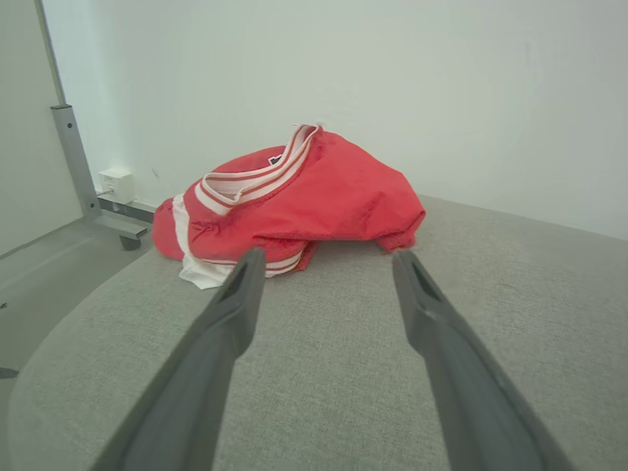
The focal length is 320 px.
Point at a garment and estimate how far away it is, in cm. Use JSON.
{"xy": [303, 197], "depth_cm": 31.4}
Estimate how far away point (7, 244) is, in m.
0.751
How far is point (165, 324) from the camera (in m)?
0.267
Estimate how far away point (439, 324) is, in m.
0.079
